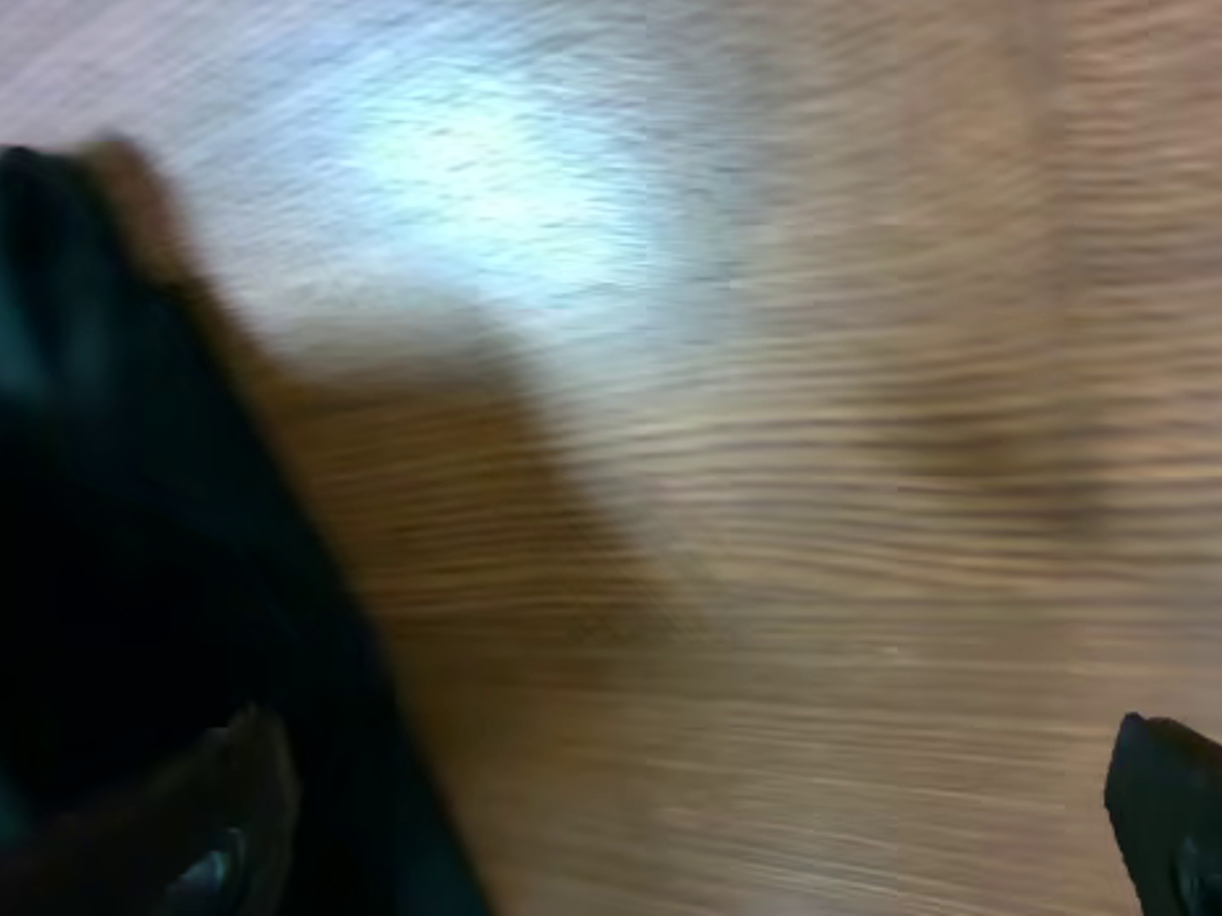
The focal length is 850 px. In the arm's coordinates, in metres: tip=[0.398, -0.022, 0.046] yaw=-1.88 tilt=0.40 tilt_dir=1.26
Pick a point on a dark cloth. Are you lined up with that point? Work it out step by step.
Dark cloth: pixel (121, 603)
Where the gripper would land: (856, 523)
Gap right in the picture ≈ -0.166 m
Gap up in the picture ≈ -0.046 m
Picture right, in the arm's axes = (cos(yaw), sin(yaw)) = (cos(-1.88), sin(-1.88)) = (-0.304, -0.953)
Picture up, in the arm's axes = (-sin(yaw), cos(yaw)) = (0.953, -0.304)
Move = gap right × picture right + gap up × picture up = -0.166 × (-0.304, -0.953) + (-0.046) × (0.953, -0.304) = (0.007, 0.172) m
Target = tip + move = (0.398, -0.022) + (0.007, 0.172) = (0.405, 0.150) m
Distance to move = √(0.007² + 0.172²) = 0.172 m
Lined up (within 0.02 m)? 0.172 ≥ 0.02, so no
